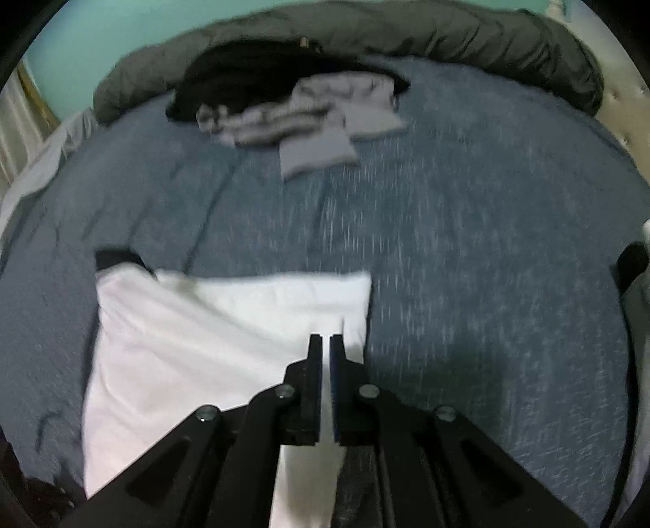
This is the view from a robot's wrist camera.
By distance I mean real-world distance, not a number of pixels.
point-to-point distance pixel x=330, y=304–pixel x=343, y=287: 1.4 cm.
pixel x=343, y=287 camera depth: 16.2 cm.
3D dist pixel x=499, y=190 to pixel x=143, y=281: 32.8 cm.
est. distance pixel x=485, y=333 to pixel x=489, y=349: 1.2 cm.
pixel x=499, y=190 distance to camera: 20.3 cm.
